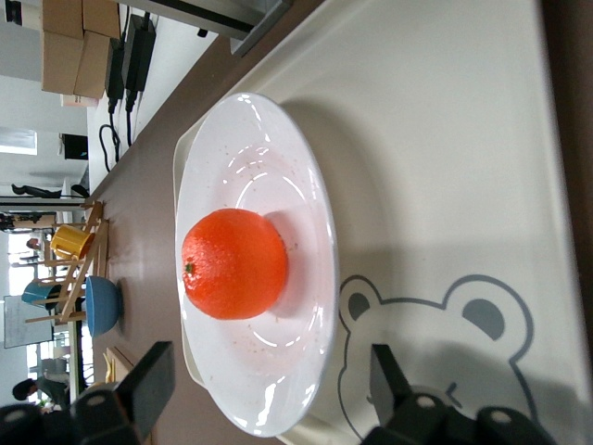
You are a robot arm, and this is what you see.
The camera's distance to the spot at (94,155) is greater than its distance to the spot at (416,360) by 944 mm.
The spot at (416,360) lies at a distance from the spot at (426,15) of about 159 mm.
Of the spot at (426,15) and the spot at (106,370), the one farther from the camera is the spot at (106,370).
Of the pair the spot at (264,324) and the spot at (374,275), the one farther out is the spot at (264,324).
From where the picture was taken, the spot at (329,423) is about 219 mm away.
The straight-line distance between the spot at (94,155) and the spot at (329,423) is 1161 mm.
